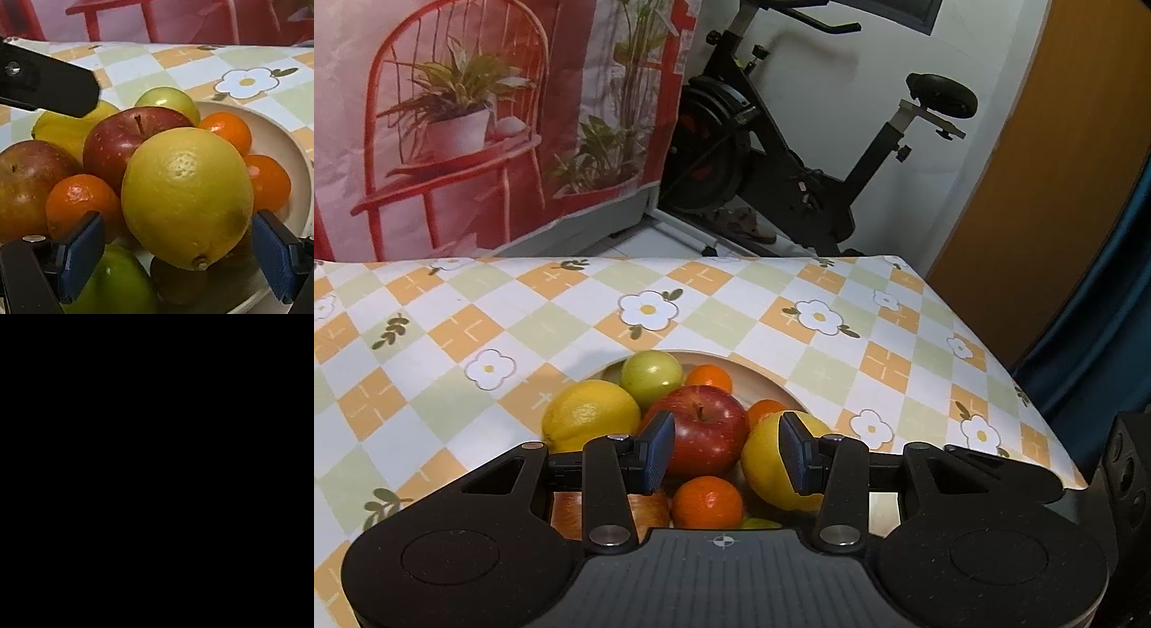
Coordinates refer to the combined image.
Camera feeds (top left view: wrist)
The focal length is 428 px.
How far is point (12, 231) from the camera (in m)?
0.213
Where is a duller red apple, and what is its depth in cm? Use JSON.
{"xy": [20, 188], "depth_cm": 21.3}
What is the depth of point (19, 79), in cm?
13.5
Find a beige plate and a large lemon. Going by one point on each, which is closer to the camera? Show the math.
Beige plate: pixel (302, 171), depth ≈ 22.4 cm
Large lemon: pixel (188, 194), depth ≈ 13.8 cm
Comparison: 13.8 < 22.4
Closer to the camera: large lemon
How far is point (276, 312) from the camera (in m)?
0.181
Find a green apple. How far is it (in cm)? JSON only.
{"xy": [111, 297], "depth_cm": 16.3}
